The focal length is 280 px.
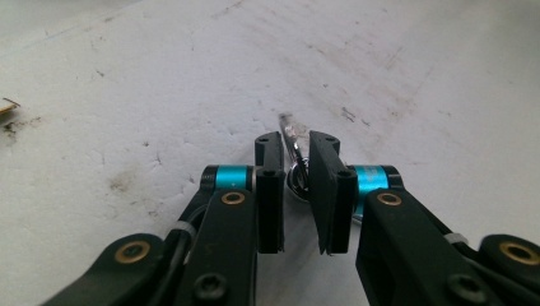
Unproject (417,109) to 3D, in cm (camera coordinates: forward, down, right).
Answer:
(15.2, -2.4, 8.1)

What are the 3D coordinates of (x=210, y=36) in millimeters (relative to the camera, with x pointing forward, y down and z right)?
(156, -66, -34)

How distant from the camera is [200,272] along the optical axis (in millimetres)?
49

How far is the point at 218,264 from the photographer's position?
0.166ft

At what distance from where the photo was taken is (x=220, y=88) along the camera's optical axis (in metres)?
0.137

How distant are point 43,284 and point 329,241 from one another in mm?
89

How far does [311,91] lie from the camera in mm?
146

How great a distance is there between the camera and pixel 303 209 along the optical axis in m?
0.100

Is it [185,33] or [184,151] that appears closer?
[184,151]

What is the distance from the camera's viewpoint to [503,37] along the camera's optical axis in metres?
0.207

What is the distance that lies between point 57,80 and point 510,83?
258 millimetres

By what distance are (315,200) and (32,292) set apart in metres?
0.092

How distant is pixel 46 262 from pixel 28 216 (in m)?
0.018

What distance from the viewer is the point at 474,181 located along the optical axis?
133 millimetres

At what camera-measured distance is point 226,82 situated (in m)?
0.140

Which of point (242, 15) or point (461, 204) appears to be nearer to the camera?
point (461, 204)

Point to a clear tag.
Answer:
[291,135]

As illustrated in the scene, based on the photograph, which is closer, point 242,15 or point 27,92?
point 27,92
